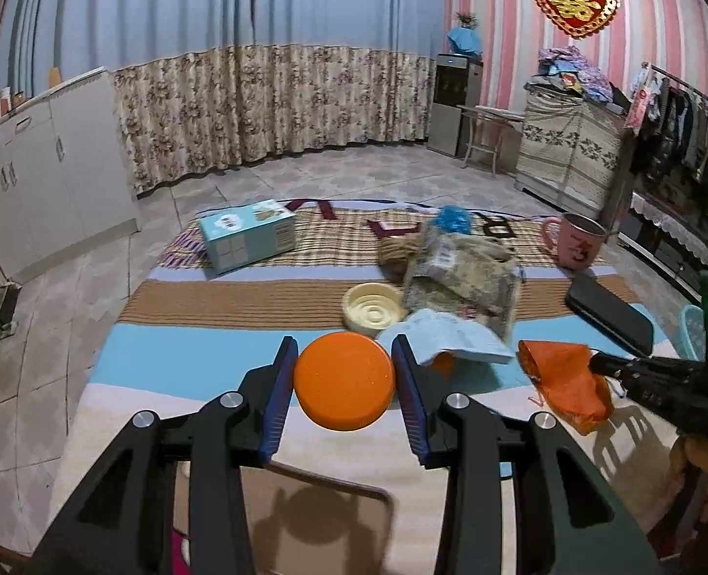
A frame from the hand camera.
viewer distance to the teal box @ (x=246, y=241) ... 32.9cm
range offset the crumpled printed bag @ (x=460, y=277) behind the pale paper sheet @ (x=446, y=338) ... 5.7cm
range delta the spot at (x=371, y=111) minus the cream ridged dish @ (x=373, y=308) ... 213.8cm
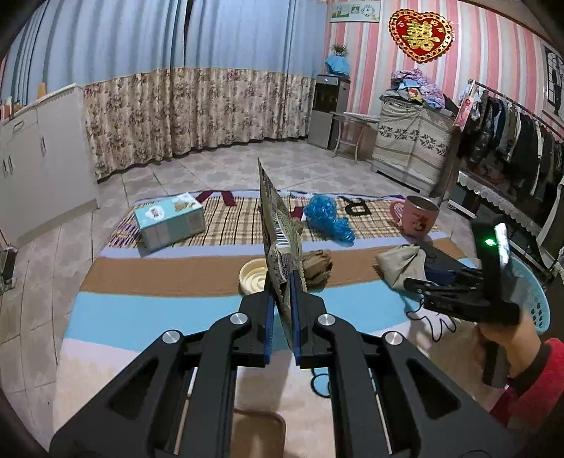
viewer distance to the flat printed wrapper @ (x=278, y=225) ... 12.2cm
range offset the spot at (x=177, y=192) behind the spot at (x=382, y=310) ... 120.8cm
range delta the spot at (x=377, y=142) minus the spot at (x=348, y=330) ... 202.5cm
